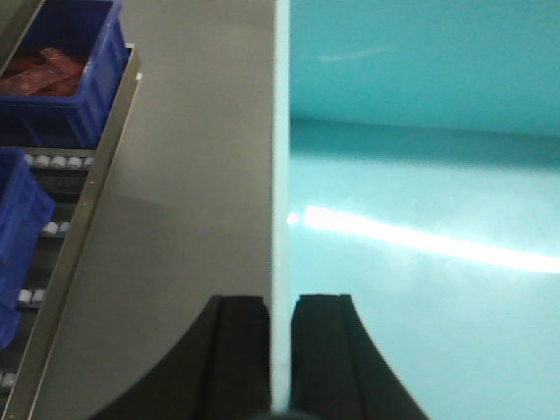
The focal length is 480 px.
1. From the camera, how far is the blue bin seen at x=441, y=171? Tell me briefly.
Roughly 245 mm from the viewpoint.
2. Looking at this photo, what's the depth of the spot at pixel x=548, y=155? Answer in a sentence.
Its depth is about 256 mm.
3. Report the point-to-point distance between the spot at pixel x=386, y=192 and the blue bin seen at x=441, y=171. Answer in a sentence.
That's roughly 31 mm.
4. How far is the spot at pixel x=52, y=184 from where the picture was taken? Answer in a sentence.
Its depth is about 1149 mm.
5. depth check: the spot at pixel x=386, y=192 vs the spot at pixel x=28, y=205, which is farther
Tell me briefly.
Farther: the spot at pixel x=28, y=205
